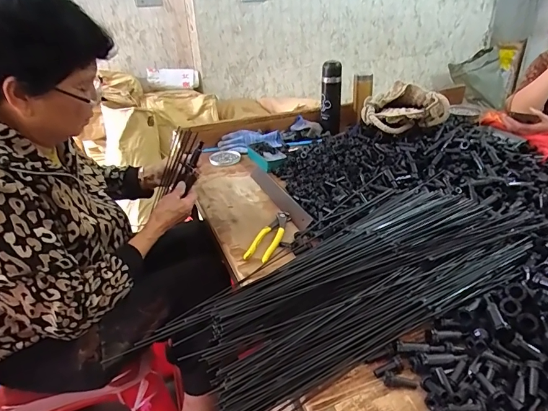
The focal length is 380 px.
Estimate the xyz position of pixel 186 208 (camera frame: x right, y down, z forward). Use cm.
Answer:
(-18.8, 0.6, 81.9)

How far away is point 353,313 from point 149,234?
43.1 cm

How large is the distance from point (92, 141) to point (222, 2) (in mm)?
1207

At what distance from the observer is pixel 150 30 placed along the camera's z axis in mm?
2411

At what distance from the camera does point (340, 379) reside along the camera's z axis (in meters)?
0.48

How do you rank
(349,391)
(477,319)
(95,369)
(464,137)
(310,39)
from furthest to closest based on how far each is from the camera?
1. (310,39)
2. (464,137)
3. (95,369)
4. (477,319)
5. (349,391)

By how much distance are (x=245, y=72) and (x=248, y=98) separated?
23.3 centimetres

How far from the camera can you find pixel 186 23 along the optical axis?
2.59 m

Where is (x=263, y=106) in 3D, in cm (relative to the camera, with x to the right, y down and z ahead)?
(-7.3, -67.6, 258.1)

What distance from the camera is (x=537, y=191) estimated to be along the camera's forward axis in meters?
0.75

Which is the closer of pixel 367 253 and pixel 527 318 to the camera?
pixel 527 318

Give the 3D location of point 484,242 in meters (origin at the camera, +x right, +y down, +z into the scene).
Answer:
(0.350, 0.061, 0.628)

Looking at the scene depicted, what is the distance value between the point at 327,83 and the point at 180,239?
2.161 ft

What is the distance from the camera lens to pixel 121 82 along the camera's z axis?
2.02m

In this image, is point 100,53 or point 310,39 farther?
point 310,39

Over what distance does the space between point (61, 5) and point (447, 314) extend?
727mm

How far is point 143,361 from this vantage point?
2.846ft

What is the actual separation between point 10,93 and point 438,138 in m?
0.94

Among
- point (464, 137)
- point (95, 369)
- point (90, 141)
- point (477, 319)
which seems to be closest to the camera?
point (477, 319)

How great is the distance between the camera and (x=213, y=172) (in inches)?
41.95

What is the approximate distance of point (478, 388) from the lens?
0.45 metres

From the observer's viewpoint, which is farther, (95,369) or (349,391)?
(95,369)

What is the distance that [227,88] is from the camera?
103.63 inches
